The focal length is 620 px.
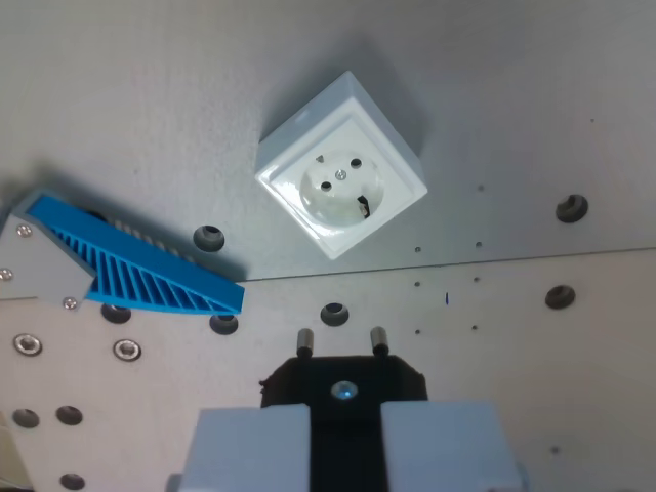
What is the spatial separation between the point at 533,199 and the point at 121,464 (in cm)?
32.8

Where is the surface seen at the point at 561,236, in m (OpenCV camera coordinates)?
(0.134, -0.019, 0.364)

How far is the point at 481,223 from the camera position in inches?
14.14

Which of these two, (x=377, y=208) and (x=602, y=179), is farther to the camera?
(x=602, y=179)

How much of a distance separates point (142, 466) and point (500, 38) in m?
0.359

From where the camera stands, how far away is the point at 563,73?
0.318 metres

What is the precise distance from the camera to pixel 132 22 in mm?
304

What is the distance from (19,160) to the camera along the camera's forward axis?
0.341m

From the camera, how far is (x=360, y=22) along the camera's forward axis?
30.4 centimetres

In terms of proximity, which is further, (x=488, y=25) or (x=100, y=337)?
(x=100, y=337)

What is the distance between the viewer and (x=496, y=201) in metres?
0.352

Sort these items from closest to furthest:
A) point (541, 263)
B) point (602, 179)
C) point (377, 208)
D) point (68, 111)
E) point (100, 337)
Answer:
point (377, 208)
point (68, 111)
point (602, 179)
point (541, 263)
point (100, 337)

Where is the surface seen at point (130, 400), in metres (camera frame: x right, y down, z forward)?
(-0.128, 0.086, 0.423)

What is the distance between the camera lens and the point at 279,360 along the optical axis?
15.96 inches

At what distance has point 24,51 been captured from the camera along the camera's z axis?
311mm

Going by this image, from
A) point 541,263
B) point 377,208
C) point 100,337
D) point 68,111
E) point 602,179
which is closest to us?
point 377,208

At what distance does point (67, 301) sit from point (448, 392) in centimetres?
24.1

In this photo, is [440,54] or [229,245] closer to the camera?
[440,54]

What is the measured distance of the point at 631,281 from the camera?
14.97 inches

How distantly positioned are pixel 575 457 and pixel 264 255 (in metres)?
0.268

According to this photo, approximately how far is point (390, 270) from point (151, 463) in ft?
0.734

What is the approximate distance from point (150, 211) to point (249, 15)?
0.119 m

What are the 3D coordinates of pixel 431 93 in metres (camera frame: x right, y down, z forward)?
(0.053, -0.089, 0.322)
